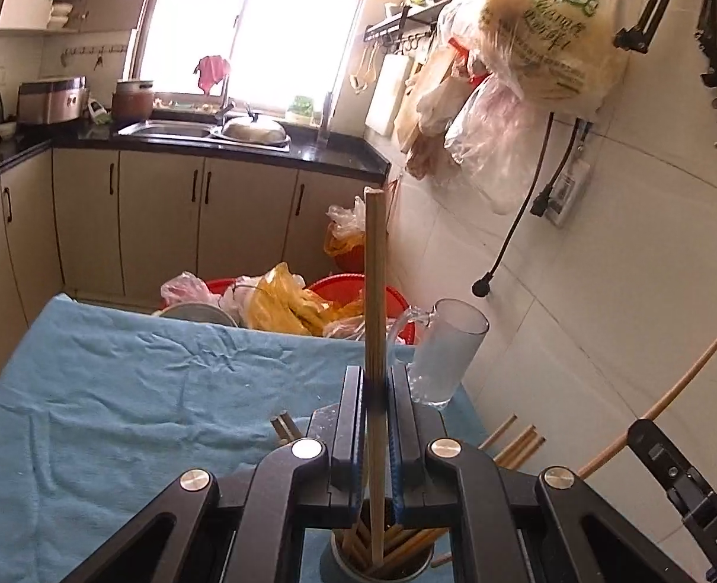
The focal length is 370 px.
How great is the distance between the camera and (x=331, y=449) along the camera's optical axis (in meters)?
0.084

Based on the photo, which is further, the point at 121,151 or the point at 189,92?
the point at 189,92

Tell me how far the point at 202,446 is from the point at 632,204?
2.055 ft

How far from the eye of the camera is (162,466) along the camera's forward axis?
32.0 cm

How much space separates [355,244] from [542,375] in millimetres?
830

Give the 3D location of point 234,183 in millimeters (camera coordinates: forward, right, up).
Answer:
(1281, -473, 404)

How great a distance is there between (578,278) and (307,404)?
1.431 feet

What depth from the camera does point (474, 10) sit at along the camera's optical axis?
391mm

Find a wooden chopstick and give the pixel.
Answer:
(375, 303)

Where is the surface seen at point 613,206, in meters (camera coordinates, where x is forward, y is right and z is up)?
(0.418, 0.364, 0.121)

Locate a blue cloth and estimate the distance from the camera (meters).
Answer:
(101,410), 0.343 meters

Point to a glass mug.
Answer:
(448, 356)

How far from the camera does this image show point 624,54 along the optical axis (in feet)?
1.111

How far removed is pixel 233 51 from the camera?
147.4 centimetres

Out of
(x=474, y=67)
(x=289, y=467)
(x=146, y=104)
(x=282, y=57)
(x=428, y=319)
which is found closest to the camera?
(x=289, y=467)

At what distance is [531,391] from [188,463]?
1.727ft

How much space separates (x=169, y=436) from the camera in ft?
1.163

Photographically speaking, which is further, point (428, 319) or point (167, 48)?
point (167, 48)

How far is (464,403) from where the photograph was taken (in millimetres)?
532

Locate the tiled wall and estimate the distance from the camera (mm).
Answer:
(646, 273), 363 mm

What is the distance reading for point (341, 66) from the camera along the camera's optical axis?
153.2cm
